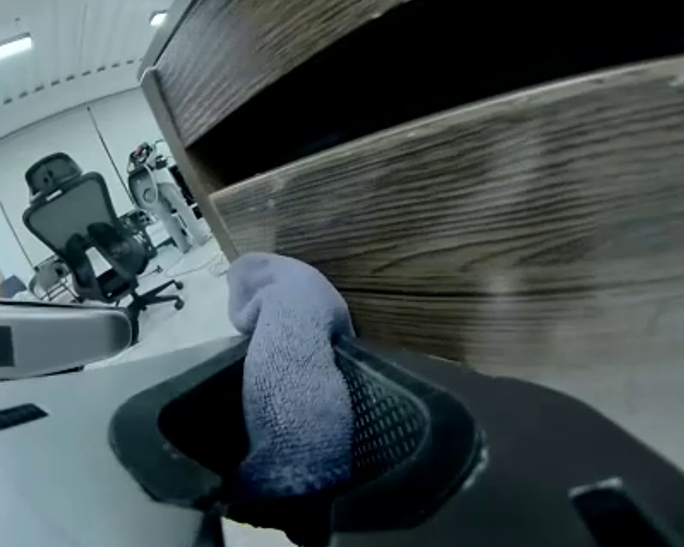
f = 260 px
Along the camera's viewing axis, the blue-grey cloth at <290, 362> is 7.9 centimeters out.
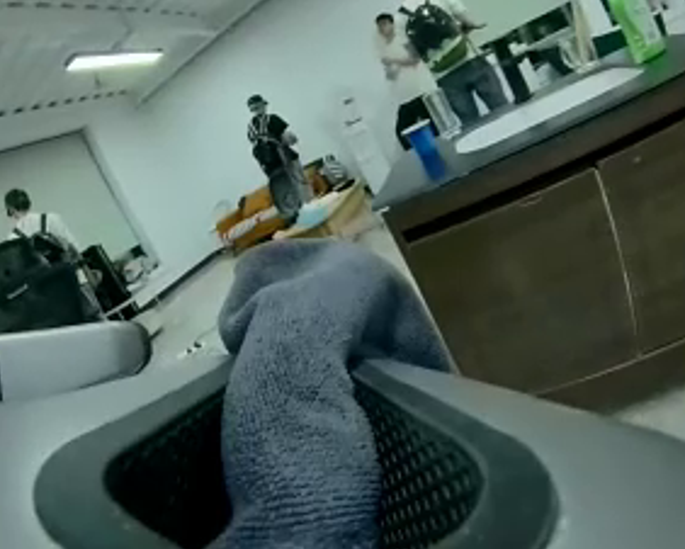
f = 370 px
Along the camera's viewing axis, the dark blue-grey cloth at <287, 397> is 8.3 centimeters out.
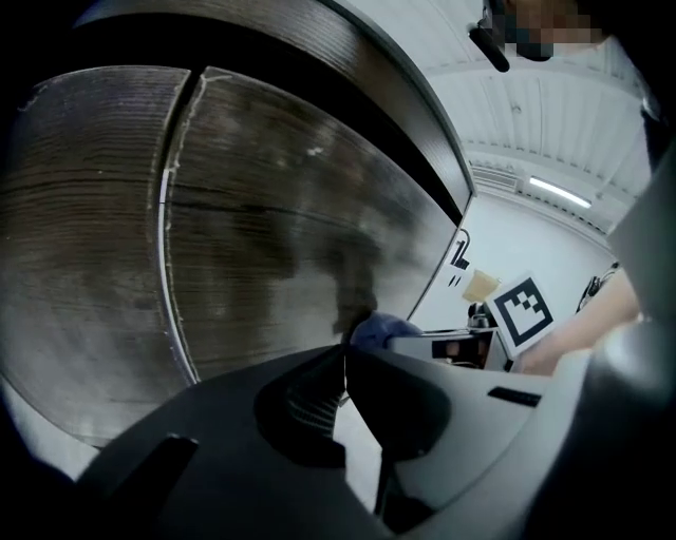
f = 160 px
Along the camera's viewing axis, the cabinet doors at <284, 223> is 9.4 centimeters out.
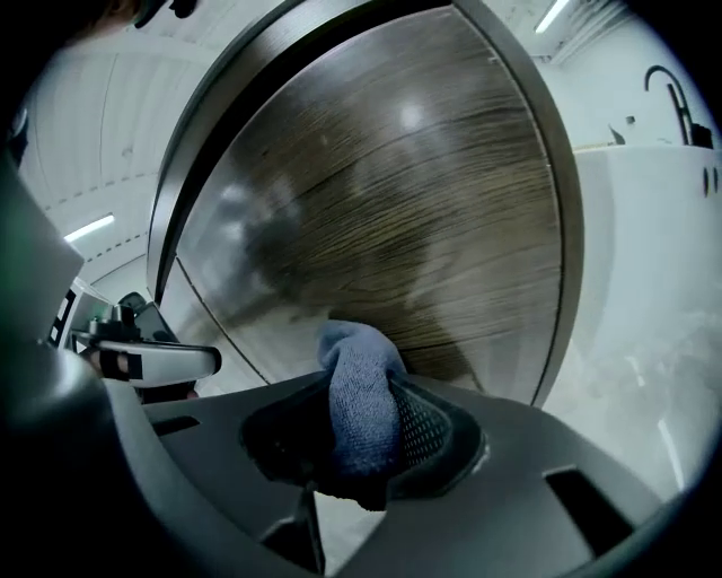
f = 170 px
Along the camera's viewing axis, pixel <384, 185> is 8.1 centimeters out.
